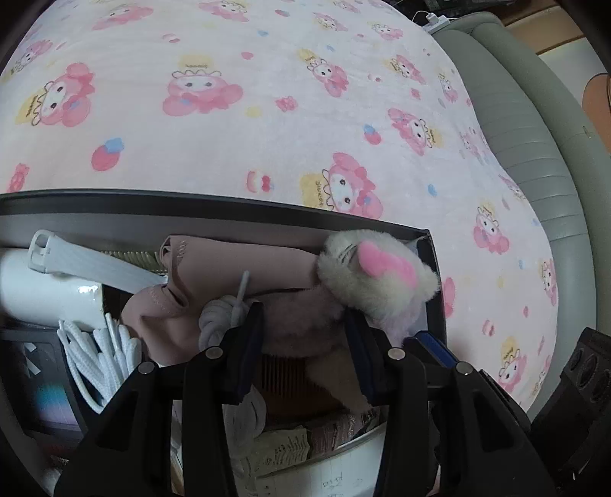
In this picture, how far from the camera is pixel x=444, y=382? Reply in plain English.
About 6.2 centimetres from the camera.

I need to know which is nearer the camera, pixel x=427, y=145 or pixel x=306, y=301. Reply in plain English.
Pixel x=306, y=301, by the look of it.

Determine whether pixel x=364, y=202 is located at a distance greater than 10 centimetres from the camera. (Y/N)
Y

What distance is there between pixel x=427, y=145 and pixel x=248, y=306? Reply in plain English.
Estimated: 32.9 centimetres.

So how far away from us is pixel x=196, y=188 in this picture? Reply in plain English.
Depth: 16.7 centimetres.

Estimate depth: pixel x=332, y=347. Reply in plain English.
11.5 centimetres or so.

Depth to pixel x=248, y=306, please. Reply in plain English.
Maybe 10.8 centimetres.

